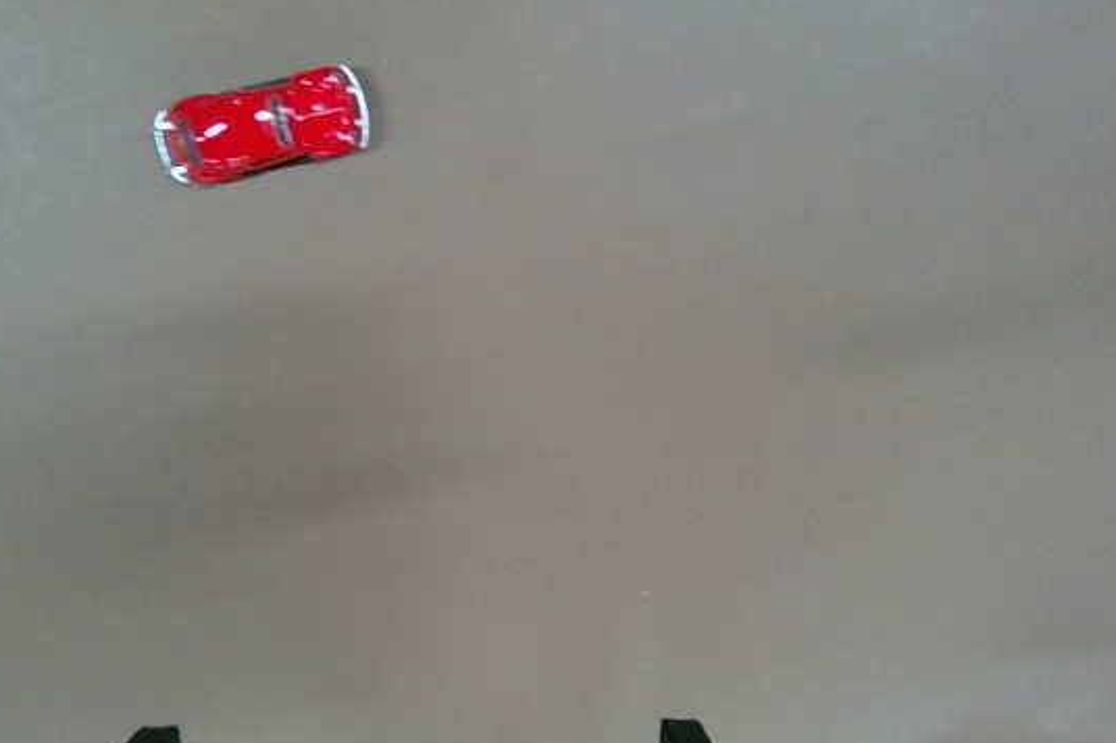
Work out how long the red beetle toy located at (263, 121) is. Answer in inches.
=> 4.7 in
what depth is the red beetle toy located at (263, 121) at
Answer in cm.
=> 43.2 cm
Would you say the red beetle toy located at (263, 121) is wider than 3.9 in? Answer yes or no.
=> No
